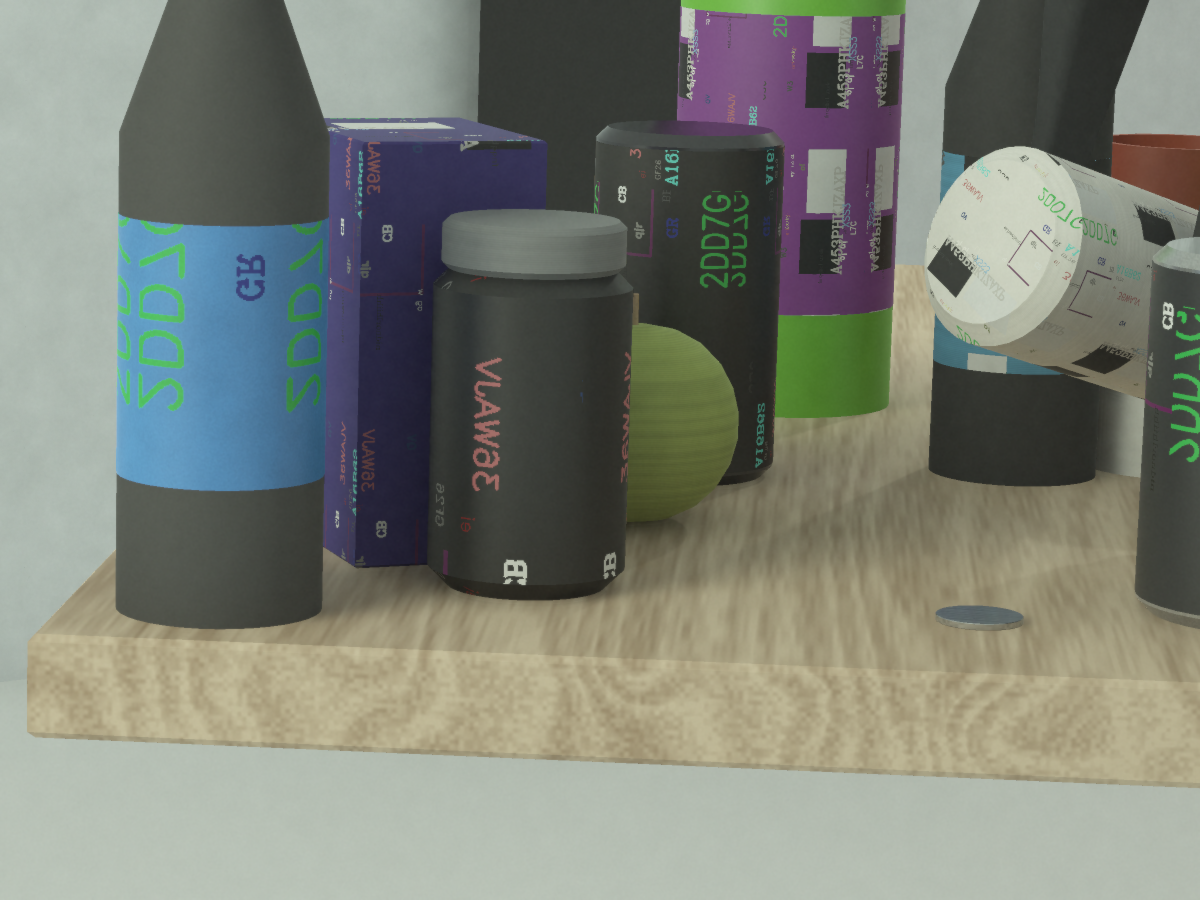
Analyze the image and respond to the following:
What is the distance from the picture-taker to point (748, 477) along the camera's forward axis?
4.396 ft

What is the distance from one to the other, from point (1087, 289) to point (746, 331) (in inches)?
6.64

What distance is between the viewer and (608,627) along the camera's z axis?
43.49 inches

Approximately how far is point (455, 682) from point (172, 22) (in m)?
0.202

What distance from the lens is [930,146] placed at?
15.231 feet

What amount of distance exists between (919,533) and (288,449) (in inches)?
10.25

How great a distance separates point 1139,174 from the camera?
4.825 feet

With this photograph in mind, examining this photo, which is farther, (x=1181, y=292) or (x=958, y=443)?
(x=958, y=443)

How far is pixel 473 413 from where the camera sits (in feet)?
3.697

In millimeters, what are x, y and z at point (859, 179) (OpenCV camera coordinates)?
(100, -104, 1476)

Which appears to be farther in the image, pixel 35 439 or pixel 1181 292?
pixel 35 439

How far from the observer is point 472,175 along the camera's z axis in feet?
3.832

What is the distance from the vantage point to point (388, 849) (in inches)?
135.59

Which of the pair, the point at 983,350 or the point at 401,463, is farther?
the point at 983,350

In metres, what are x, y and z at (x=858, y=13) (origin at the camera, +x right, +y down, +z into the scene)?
(0.099, -0.167, 1.463)

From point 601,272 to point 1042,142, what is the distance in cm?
20.6

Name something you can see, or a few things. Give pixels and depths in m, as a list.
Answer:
- coin (979, 618): 1.122 m

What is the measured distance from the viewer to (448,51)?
4.226 m
